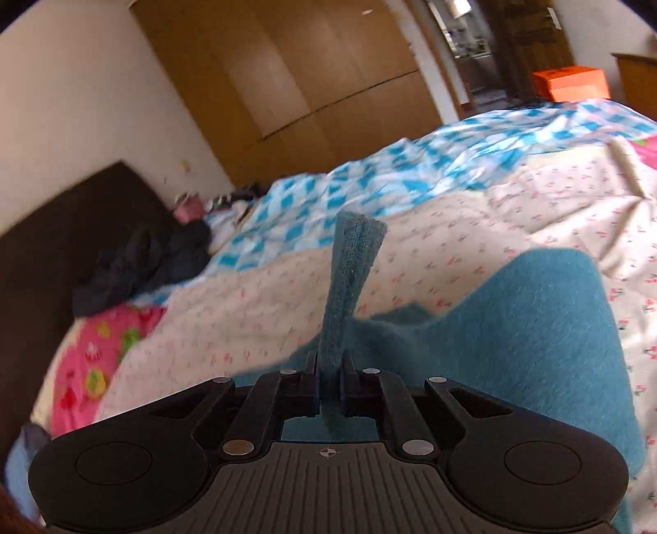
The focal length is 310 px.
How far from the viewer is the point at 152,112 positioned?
61.89 inches

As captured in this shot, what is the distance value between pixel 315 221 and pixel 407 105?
1.658m

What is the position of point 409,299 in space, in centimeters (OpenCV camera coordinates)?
(9.8, 1.9, 36.7)

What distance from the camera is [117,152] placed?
1.254 meters

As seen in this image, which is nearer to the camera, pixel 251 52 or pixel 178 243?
pixel 178 243

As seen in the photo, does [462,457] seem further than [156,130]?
No

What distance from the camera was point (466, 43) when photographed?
3.923 metres

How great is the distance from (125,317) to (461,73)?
4283 mm

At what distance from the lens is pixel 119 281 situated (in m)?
0.692

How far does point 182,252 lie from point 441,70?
2490 millimetres

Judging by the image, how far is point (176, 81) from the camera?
1779mm

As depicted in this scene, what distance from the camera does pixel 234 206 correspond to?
3.921 ft

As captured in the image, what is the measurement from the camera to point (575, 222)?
302 mm

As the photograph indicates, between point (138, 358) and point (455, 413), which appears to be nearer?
point (455, 413)

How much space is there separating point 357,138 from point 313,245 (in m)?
1.687

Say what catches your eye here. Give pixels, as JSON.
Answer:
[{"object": "orange box", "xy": [571, 82]}, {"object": "cuff", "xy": [353, 288]}]

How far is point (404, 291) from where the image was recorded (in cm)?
38.4

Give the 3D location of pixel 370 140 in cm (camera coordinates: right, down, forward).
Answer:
(29.1, -102.4, 200.8)
